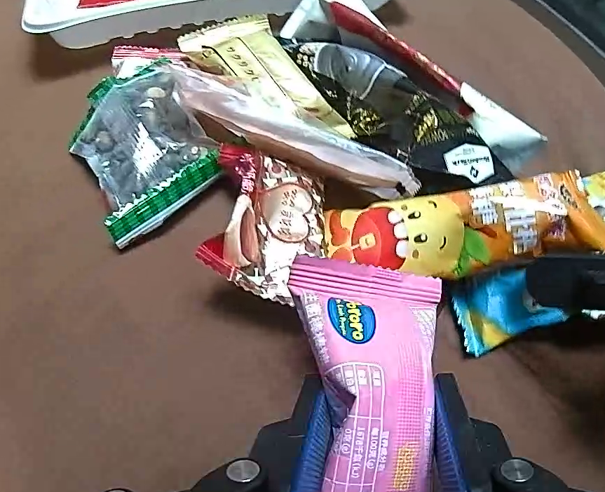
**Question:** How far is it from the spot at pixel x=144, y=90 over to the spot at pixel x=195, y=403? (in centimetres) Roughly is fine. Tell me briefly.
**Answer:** My estimate is 13 centimetres.

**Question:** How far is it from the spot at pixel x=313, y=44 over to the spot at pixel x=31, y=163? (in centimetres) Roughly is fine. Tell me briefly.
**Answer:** My estimate is 16 centimetres.

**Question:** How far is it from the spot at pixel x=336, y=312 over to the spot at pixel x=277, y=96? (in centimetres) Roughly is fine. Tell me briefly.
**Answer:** My estimate is 13 centimetres.

